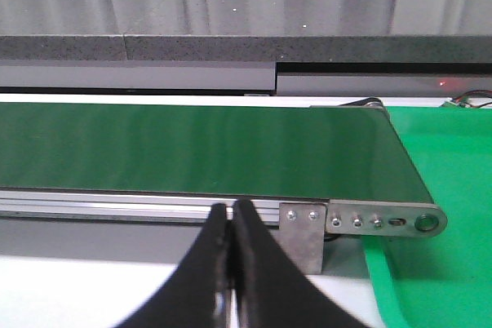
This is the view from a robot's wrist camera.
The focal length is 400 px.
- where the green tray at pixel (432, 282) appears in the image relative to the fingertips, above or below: Below
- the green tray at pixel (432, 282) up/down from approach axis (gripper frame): Down 0.139m
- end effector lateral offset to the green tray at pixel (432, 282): Right 0.145m
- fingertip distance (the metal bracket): 0.174m
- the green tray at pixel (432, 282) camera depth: 0.292m
